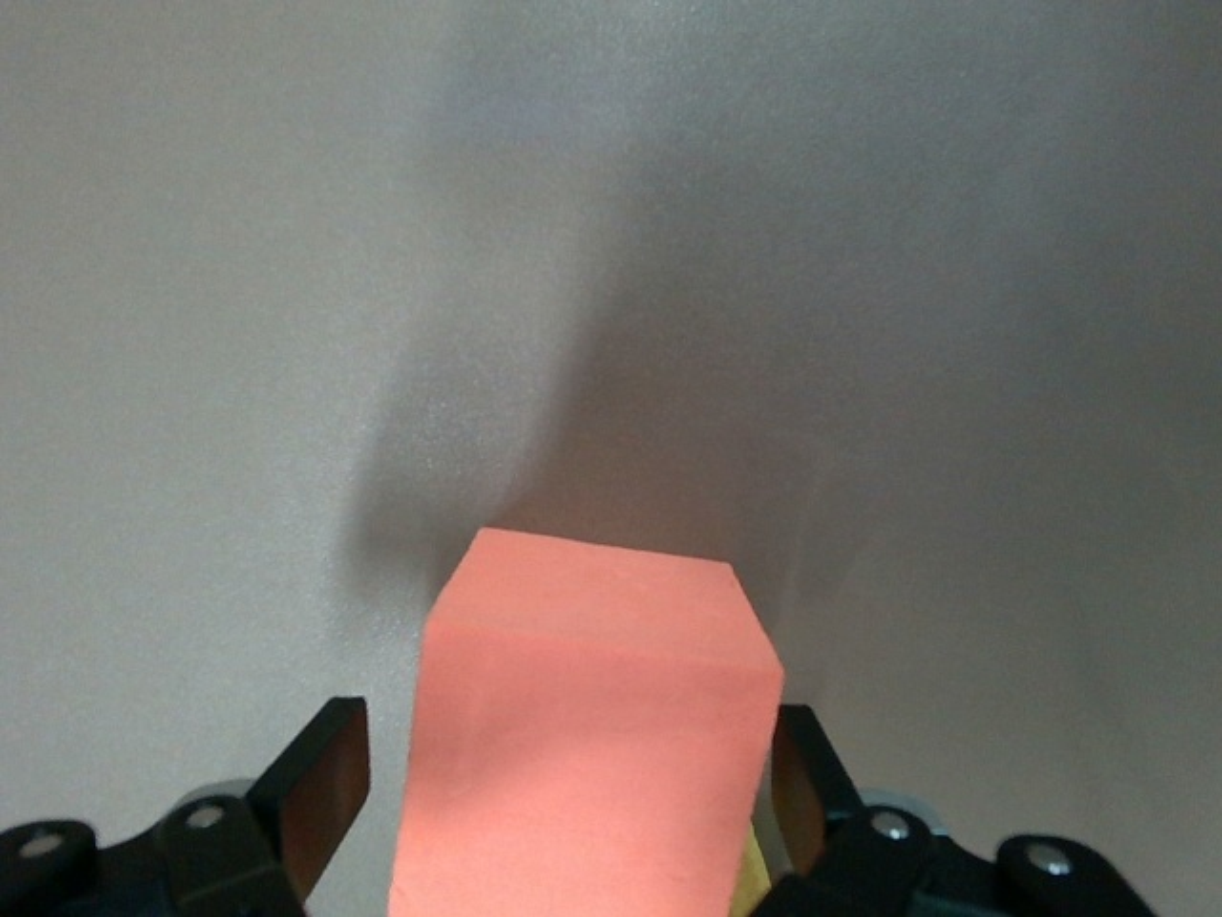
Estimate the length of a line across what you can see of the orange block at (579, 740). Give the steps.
Real span ~ 6.1 cm
Edges: (415, 718), (763, 766)
Apparent span = sqrt((763 - 415)**2 + (766 - 718)**2) = 351 px
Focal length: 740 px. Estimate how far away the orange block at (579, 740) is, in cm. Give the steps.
Distance = focal length * real span / apparent span = 740 * 6.1 / 351 = 12.9 cm
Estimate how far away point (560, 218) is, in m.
0.168
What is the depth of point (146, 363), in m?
0.171
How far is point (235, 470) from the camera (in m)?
0.176
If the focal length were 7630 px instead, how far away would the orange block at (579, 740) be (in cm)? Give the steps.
Distance = focal length * real span / apparent span = 7630 * 6.1 / 351 = 132.6 cm
